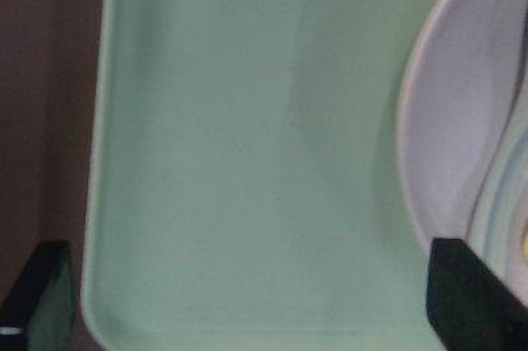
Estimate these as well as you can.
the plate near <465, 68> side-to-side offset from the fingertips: right: 9.6 cm
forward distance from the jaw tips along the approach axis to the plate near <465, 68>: 10.4 cm
